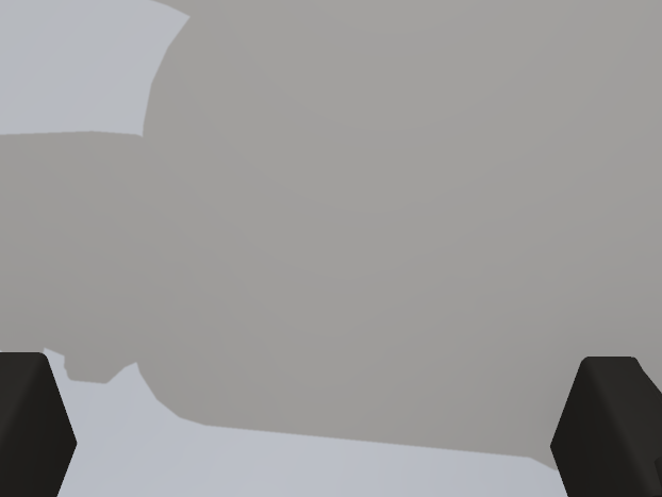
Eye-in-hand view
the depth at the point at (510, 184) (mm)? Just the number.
107
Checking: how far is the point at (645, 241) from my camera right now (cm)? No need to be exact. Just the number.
11
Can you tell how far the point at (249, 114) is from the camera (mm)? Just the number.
108
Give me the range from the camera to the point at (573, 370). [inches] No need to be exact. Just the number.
4
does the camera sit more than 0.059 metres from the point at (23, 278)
Yes
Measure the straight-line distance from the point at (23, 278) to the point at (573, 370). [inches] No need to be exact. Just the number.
4
